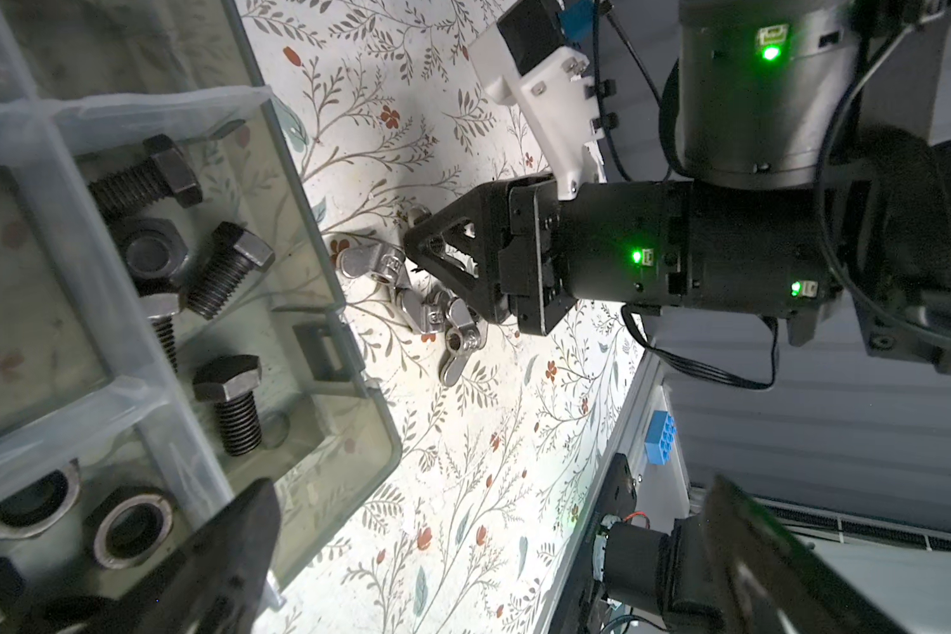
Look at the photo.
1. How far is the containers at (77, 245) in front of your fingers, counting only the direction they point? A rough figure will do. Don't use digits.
two inches
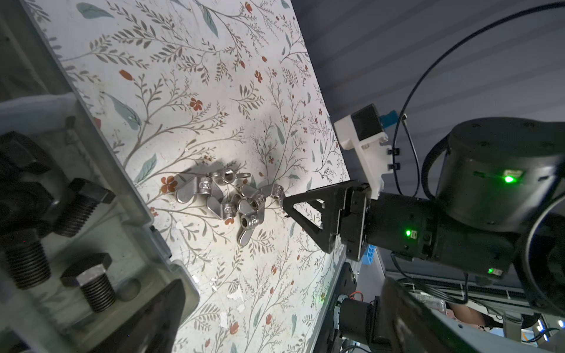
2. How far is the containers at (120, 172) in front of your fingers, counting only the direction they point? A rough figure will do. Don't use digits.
two inches
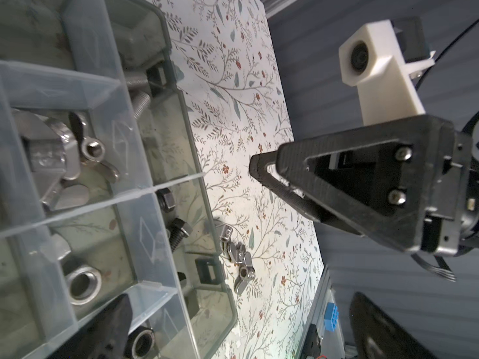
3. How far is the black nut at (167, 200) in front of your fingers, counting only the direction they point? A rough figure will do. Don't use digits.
five inches
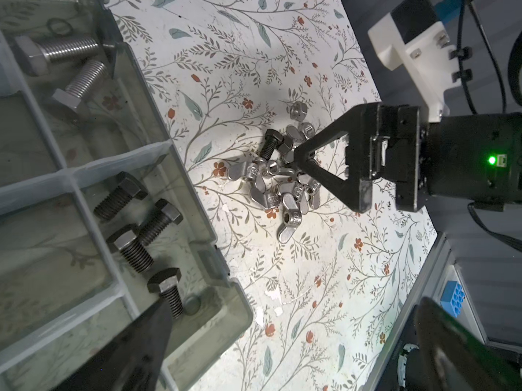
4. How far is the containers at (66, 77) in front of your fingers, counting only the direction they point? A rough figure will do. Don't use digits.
six inches
